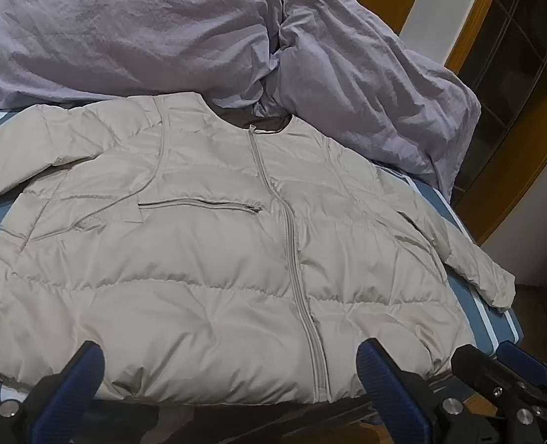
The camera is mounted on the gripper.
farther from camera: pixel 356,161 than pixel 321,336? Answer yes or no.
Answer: yes
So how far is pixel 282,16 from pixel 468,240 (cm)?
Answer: That's roughly 63.4 cm.
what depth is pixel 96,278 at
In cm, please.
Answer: I'd say 20.3 cm.
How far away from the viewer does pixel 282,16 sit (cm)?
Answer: Its depth is about 55.4 cm.
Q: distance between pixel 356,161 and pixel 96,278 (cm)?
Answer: My estimate is 51.4 cm.
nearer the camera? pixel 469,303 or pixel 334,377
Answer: Pixel 334,377.
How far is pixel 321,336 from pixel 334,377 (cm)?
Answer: Estimated: 3.6 cm.
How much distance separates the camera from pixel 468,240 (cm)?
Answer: Somewhere near 59.7 cm.
